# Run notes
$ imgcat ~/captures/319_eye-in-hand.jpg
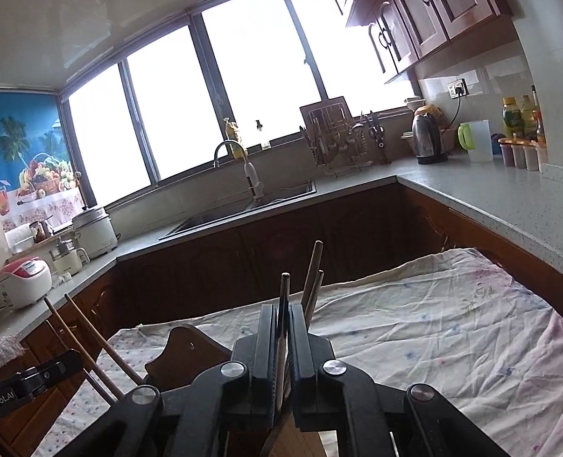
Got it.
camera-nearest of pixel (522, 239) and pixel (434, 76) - pixel (522, 239)
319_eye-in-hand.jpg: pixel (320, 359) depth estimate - 8 cm
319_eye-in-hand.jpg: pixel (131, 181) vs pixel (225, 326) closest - pixel (225, 326)
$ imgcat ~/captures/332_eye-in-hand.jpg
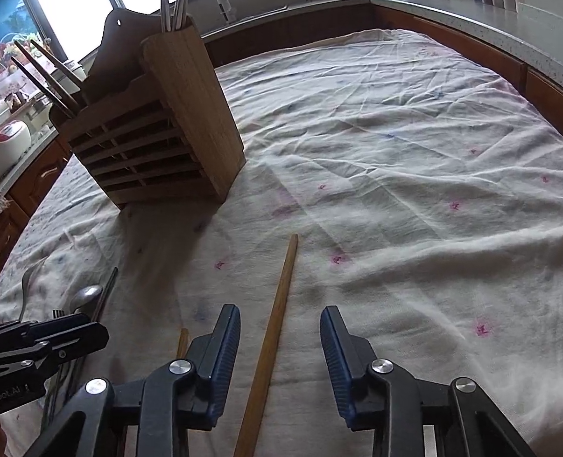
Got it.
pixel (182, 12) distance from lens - 16 cm
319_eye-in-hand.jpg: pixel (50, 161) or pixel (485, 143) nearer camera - pixel (485, 143)
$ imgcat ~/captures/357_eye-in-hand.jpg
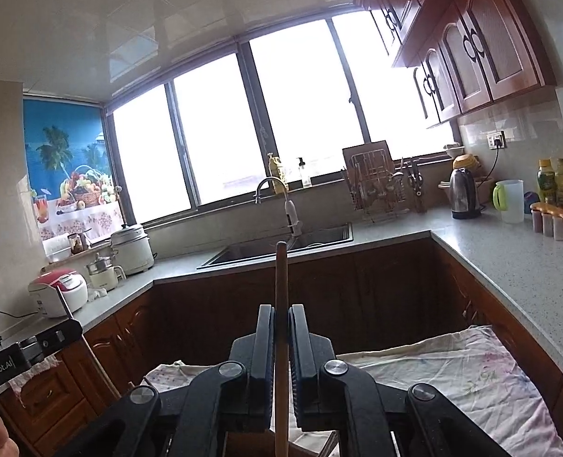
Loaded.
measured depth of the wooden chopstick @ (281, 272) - 13 cm
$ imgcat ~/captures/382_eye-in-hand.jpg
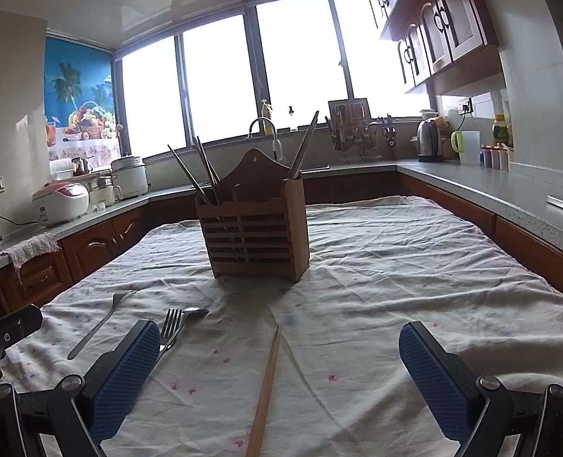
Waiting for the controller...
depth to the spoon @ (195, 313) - 33 cm
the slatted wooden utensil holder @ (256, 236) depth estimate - 40 cm
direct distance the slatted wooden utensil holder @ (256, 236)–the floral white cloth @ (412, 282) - 22 cm
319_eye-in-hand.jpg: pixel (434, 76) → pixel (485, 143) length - 80 cm
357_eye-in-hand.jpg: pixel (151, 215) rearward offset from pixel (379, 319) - 102 cm
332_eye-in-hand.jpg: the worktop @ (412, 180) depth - 18 cm
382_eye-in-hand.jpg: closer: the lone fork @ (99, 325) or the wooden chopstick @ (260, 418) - the wooden chopstick
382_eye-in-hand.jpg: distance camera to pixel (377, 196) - 141 cm
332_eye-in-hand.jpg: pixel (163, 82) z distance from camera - 16 cm
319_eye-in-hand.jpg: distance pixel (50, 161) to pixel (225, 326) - 216 cm
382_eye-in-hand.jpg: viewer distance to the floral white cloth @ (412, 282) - 33 cm
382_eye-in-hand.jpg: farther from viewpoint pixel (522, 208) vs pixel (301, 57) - pixel (301, 57)
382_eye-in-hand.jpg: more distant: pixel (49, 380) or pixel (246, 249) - pixel (246, 249)
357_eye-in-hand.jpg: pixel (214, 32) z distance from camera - 167 cm
